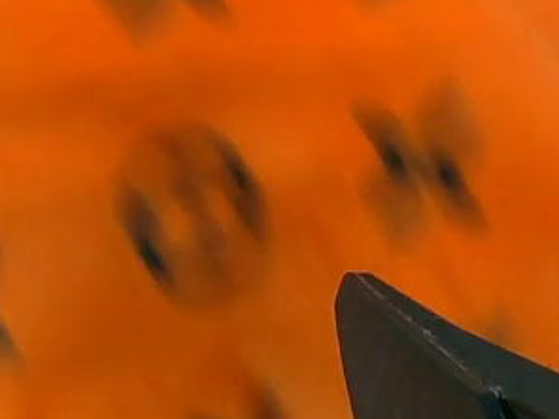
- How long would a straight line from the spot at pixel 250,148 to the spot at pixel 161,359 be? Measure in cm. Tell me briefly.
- Straight-line distance, the spot at pixel 250,148 to the spot at pixel 161,359: 8.3 centimetres.
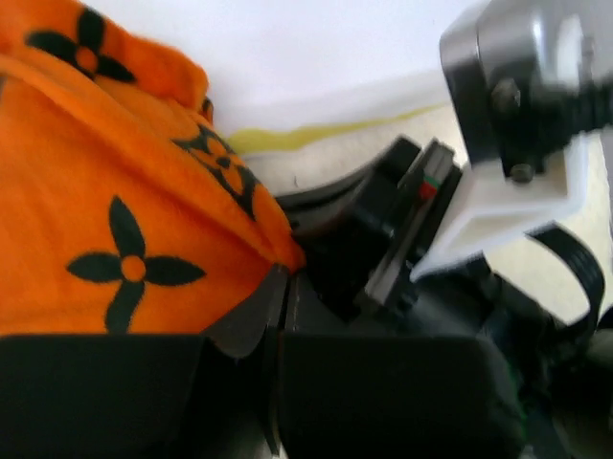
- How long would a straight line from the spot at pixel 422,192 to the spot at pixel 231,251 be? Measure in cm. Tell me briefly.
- Straight-line distance, the spot at pixel 422,192 to the spot at pixel 231,251: 8.4 centimetres.
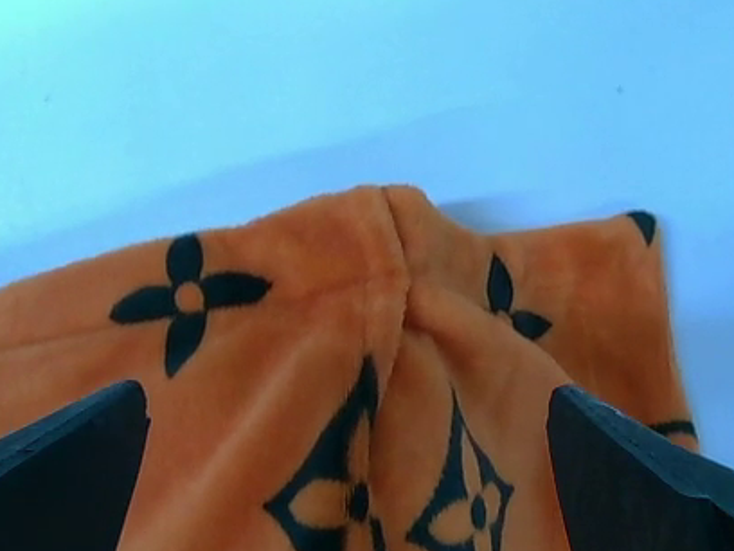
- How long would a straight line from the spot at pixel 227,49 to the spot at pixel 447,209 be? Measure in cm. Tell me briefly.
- Straight-line distance, the spot at pixel 227,49 to the spot at pixel 447,209: 12.8 centimetres.
